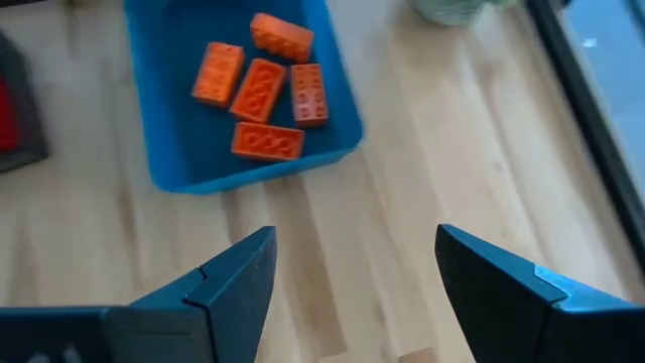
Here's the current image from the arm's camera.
hand-cam up/down offset from the gripper axis to the blue tray at pixel (x=173, y=25): Up by 9.3 cm
the blue tray at pixel (x=173, y=25) horizontal side vs hand: Left
fingertip approach offset of the blue tray at pixel (x=173, y=25): 31.8 cm
